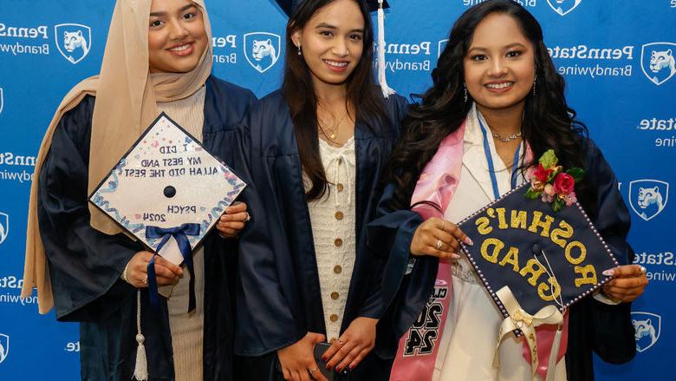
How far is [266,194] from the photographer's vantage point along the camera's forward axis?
7.35ft

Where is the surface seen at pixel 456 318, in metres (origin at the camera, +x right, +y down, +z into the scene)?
(0.39, 0.42, 2.06)

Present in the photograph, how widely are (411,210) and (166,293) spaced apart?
36.6 inches

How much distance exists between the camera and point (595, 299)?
206cm

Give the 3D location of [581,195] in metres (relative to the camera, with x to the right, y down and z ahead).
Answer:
(0.79, 0.02, 2.03)

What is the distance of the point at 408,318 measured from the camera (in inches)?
82.1

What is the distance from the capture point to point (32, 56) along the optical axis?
335 centimetres

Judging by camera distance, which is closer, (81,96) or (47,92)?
(81,96)

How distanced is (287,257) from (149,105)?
2.45ft

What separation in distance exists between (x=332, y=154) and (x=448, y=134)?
415 mm

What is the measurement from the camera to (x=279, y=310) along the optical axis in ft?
7.13

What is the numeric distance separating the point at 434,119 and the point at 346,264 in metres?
0.61

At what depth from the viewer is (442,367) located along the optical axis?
207 cm

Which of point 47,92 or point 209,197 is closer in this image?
point 209,197

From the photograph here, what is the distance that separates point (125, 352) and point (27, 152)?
1.68 meters

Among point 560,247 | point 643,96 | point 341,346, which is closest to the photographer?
point 560,247

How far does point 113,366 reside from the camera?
2.31 meters

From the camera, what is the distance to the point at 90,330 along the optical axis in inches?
95.1

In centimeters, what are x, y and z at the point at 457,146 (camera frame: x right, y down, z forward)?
(40, -15, 211)

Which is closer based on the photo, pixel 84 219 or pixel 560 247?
pixel 560 247

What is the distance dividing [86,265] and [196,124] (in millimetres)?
655

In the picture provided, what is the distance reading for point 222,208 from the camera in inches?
83.9

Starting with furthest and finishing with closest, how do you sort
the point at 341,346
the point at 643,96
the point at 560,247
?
the point at 643,96
the point at 341,346
the point at 560,247
